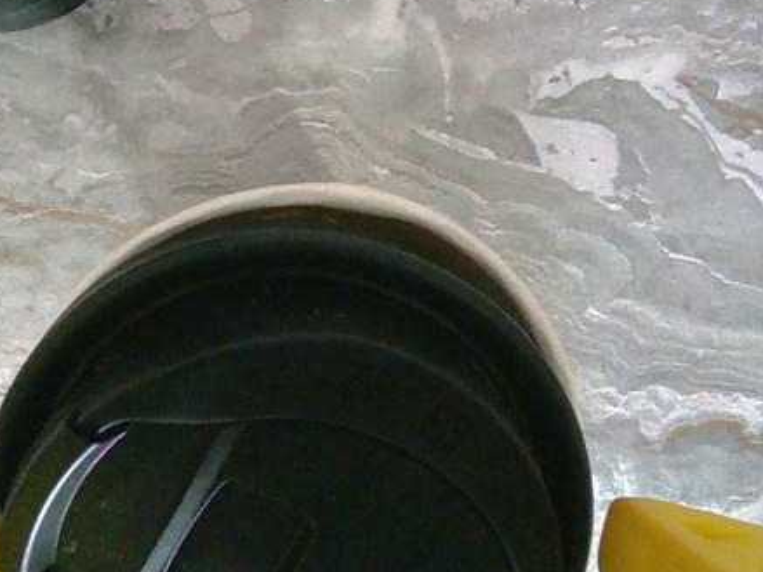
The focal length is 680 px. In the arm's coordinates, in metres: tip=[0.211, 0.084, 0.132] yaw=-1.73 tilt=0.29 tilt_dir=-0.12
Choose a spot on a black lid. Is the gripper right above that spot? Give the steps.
Black lid: pixel (287, 461)
Spot straight below the gripper: (303, 537)
Offset right in the picture: about -0.002 m
Offset up in the picture: about 0.016 m
Picture right, in the arm's axes = (cos(yaw), sin(yaw)) = (cos(-1.73), sin(-1.73)) = (-0.159, -0.987)
Picture up, in the arm's axes = (-sin(yaw), cos(yaw)) = (0.987, -0.159)
Move = offset right * picture right + offset up * picture up = -0.002 * (-0.159, -0.987) + 0.016 * (0.987, -0.159) = (0.016, -0.001) m
New position = tip + move = (0.211, 0.084) + (0.016, -0.001) = (0.227, 0.083) m
Length of the move = sqrt(0.016^2 + (-0.001)^2) = 0.016 m
Lined up (within 0.02 m)? 0.016 < 0.02, so yes
